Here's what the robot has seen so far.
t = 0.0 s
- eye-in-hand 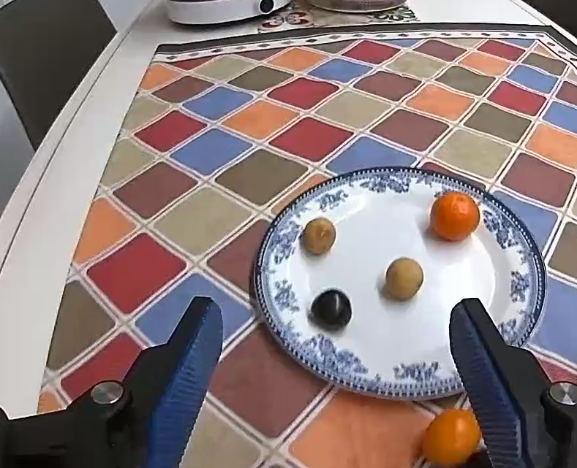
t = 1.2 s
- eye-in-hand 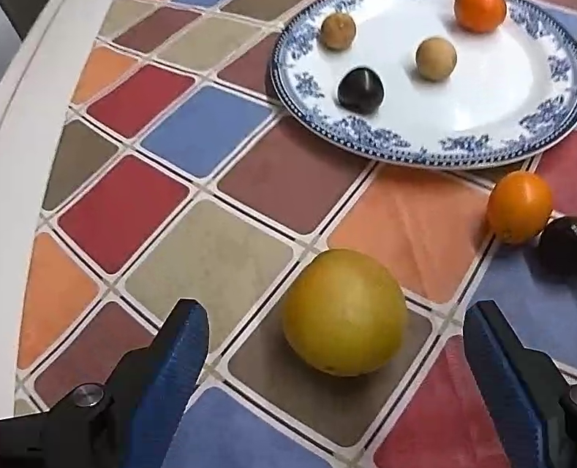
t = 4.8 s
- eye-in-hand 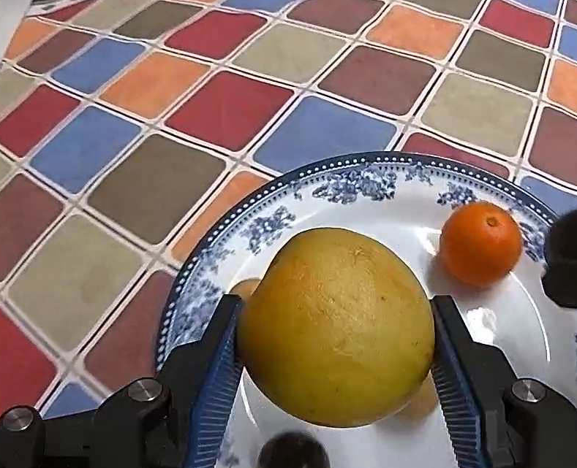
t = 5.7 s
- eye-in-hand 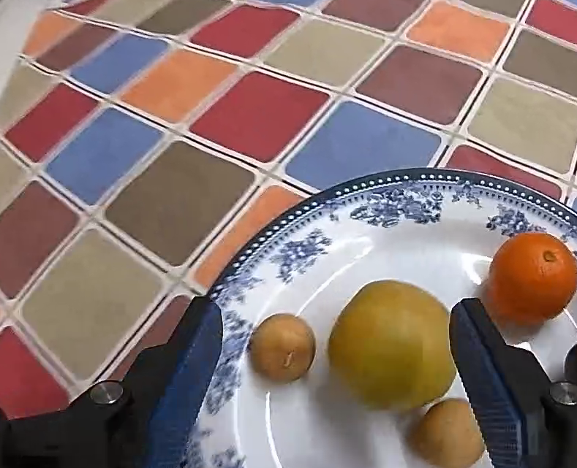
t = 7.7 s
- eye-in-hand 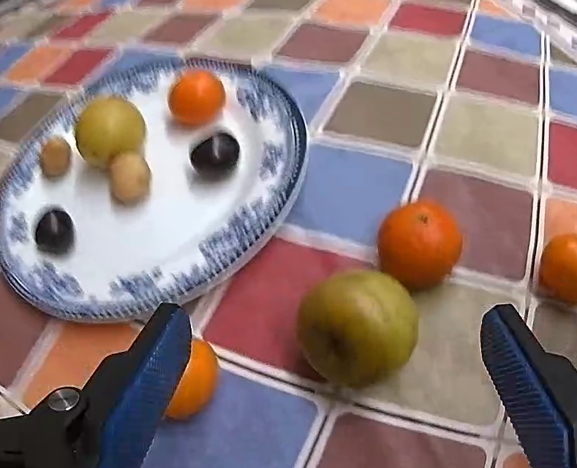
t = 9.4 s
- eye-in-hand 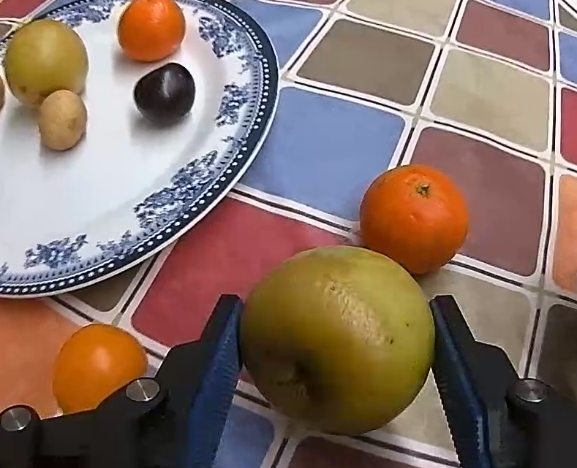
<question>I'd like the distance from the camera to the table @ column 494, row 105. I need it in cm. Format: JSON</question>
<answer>{"estimate_cm": 22.2}</answer>
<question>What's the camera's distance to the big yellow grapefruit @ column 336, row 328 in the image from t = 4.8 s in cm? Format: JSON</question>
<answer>{"estimate_cm": 9.1}</answer>
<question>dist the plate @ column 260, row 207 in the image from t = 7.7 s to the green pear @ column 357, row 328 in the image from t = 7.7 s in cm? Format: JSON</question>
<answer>{"estimate_cm": 10.1}</answer>
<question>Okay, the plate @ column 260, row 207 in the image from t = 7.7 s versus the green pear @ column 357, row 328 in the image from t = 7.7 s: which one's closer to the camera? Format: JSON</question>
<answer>{"estimate": "green pear"}</answer>
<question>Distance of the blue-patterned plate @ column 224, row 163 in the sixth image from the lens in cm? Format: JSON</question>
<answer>{"estimate_cm": 18.5}</answer>
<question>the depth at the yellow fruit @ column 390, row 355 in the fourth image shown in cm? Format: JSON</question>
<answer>{"estimate_cm": 14.6}</answer>
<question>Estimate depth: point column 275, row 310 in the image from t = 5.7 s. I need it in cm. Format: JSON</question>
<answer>{"estimate_cm": 19.8}</answer>
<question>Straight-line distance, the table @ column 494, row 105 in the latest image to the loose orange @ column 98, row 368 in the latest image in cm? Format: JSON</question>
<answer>{"estimate_cm": 22.7}</answer>
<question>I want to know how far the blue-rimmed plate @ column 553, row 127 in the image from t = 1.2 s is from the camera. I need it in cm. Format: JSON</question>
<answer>{"estimate_cm": 22.0}</answer>
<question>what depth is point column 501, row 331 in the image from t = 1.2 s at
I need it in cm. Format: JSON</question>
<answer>{"estimate_cm": 9.8}</answer>
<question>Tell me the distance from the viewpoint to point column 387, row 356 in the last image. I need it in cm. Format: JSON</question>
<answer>{"estimate_cm": 9.4}</answer>
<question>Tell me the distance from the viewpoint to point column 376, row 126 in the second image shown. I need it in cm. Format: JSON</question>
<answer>{"estimate_cm": 24.8}</answer>
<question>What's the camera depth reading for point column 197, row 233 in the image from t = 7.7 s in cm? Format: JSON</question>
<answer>{"estimate_cm": 24.7}</answer>
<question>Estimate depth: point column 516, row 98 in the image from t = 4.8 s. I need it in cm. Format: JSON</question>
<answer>{"estimate_cm": 28.5}</answer>
